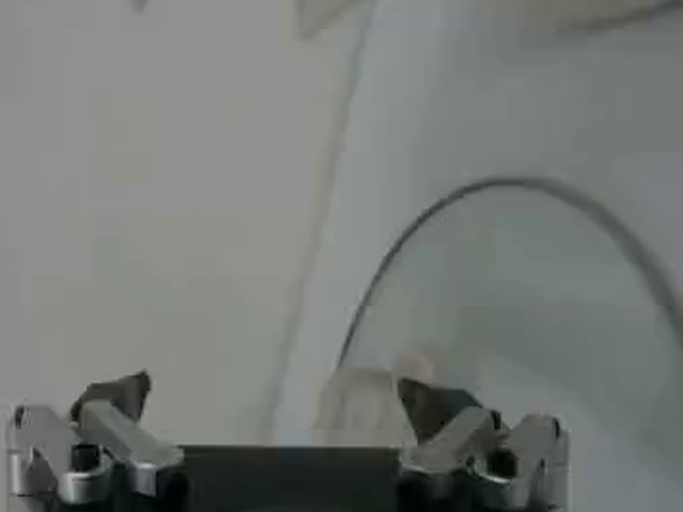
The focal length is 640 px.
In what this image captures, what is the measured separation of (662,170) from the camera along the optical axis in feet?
0.79

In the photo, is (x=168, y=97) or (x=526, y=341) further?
(x=168, y=97)

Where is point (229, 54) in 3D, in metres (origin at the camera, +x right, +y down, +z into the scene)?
(-0.094, -0.169, 0.519)

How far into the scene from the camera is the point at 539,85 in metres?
0.31

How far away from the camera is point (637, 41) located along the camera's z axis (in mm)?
260

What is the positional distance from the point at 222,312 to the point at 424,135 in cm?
24.9

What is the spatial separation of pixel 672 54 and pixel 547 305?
105 mm

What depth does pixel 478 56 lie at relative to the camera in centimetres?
36.5

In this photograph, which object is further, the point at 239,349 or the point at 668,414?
the point at 239,349

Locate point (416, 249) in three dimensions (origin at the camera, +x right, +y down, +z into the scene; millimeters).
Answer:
(43, -4, 391)

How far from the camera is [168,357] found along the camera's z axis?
0.55 m

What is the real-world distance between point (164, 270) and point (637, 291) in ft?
1.27

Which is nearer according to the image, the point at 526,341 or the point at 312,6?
the point at 312,6

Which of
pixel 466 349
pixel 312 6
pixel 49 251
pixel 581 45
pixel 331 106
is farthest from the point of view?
pixel 331 106

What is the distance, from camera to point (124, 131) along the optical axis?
1.655 feet

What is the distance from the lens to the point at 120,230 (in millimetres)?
517

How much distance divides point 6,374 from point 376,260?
329 mm

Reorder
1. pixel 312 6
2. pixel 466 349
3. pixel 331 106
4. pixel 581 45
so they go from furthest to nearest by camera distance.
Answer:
pixel 331 106
pixel 466 349
pixel 581 45
pixel 312 6

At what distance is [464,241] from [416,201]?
0.07m

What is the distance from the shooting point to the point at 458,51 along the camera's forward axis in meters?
0.38

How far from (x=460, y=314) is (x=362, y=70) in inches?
10.45

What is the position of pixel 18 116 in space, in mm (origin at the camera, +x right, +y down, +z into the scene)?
(-261, -113, 477)

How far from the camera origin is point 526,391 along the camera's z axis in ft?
0.93
